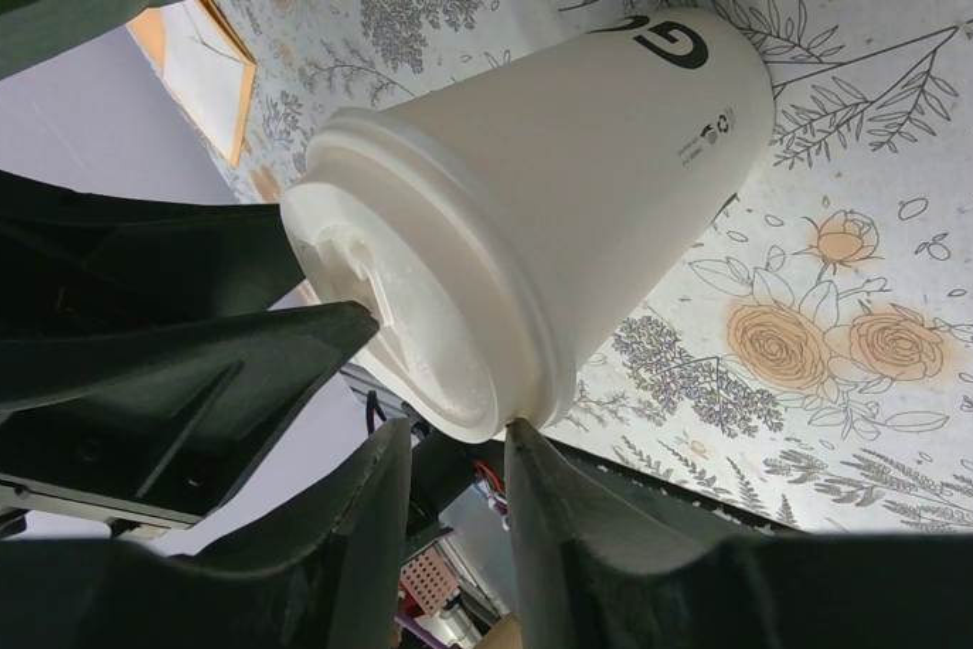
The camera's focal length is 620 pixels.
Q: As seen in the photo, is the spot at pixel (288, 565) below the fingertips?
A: Yes.
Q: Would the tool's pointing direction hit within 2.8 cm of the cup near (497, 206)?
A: No.
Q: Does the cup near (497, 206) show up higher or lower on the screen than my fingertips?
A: Higher.
